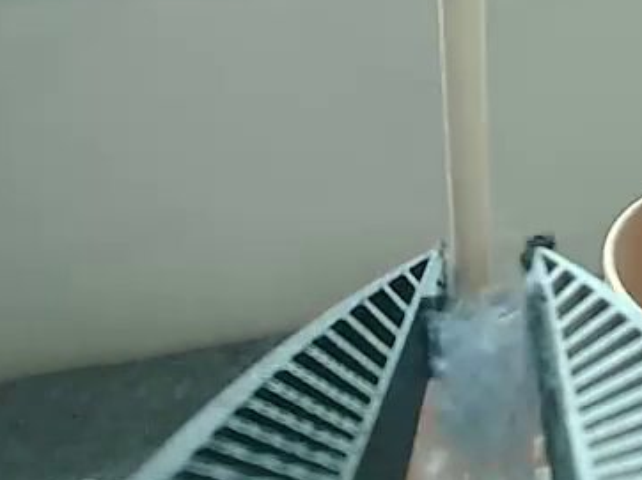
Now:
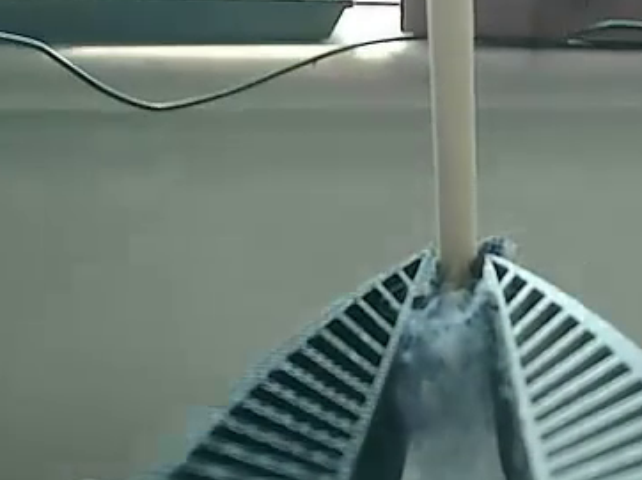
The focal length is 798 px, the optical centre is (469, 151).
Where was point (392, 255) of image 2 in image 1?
[335, 61]
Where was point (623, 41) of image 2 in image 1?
out of view
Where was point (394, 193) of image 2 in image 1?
out of view
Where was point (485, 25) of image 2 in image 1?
out of view
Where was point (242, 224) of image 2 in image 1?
[164, 38]
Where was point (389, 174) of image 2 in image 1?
out of view
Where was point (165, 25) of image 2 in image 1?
out of view
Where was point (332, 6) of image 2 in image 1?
out of view
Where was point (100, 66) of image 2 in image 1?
out of view
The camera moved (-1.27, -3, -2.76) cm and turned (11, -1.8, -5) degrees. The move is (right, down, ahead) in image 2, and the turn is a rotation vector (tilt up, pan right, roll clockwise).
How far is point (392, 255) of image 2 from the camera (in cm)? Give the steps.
In image 1: (335, 61)
Lens distortion: small
Corrected for the turn = (335, 61) rotated by (-11, 1.8, 5) degrees = (363, 204)
Disparity in y = 204 - 255 = -51 px
Pixels from centre = 204 - 151 = 53 px
Depth = (focal length * move down - pixels from centre * move ahead) / disparity = (798 * (-3) - 53 * (-2.76)) / (-51) = (-2394 - (-146.28)) / (-51) = -2247.72 / (-51) = 44.1 cm
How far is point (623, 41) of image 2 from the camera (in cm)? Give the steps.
In image 1: out of view, so can't triangulate
Depth by eye: about 40.2 cm
